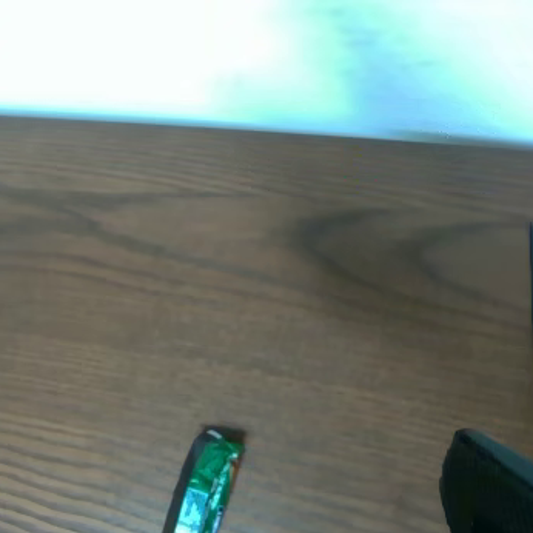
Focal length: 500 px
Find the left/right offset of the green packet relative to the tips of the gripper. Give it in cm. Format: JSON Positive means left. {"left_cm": 0.3}
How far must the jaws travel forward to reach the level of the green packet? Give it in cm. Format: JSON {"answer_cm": 15.6}
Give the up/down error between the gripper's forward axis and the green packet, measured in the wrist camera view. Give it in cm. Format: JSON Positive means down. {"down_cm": 19.0}
